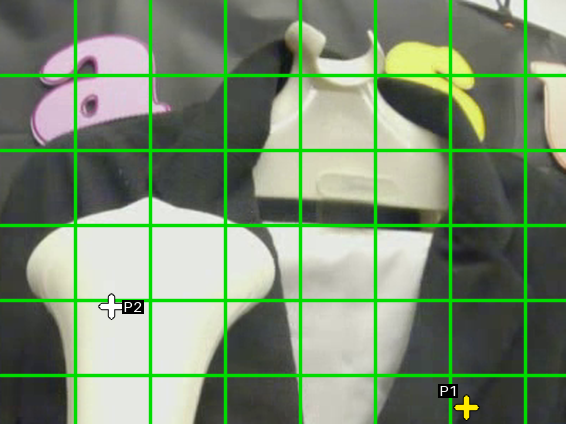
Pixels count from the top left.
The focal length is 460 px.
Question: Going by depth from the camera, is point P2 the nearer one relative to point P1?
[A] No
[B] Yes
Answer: [B] Yes

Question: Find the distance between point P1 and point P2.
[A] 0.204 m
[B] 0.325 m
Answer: [A] 0.204 m

